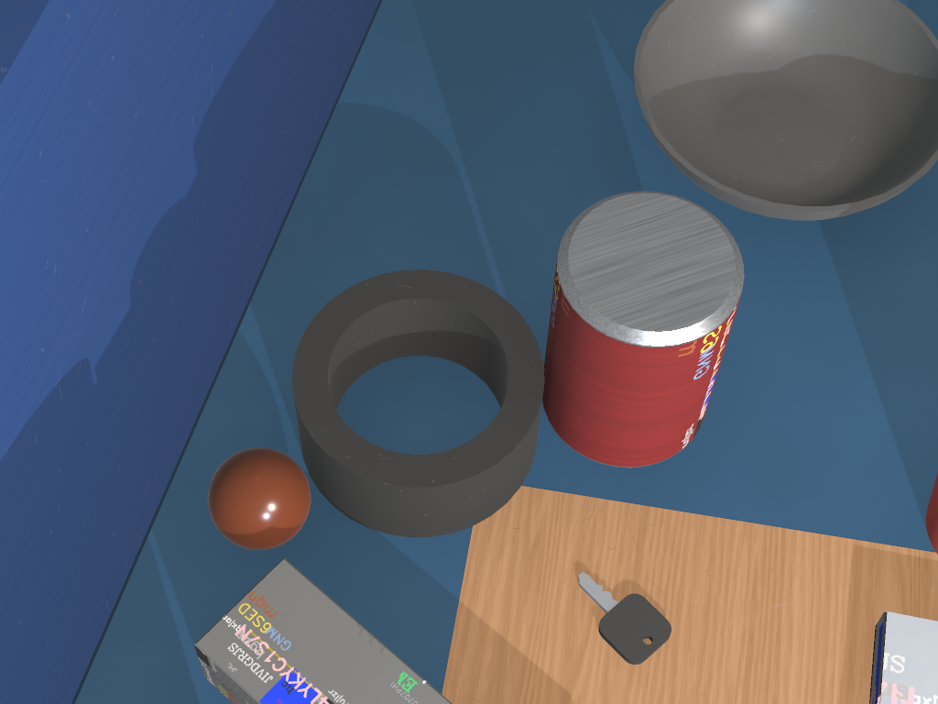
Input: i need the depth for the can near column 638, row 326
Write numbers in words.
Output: Sixty-three centimetres.
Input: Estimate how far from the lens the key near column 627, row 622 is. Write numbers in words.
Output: Sixty-eight centimetres.
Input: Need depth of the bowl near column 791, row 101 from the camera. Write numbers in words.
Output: Eighty-two centimetres.
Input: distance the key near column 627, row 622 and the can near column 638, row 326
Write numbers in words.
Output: Thirteen centimetres.
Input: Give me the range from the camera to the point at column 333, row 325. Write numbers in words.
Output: Seventy centimetres.
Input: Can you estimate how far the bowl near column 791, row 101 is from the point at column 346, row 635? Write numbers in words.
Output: Thirty-seven centimetres.
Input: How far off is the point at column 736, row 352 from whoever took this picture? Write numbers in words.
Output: Seventy-five centimetres.
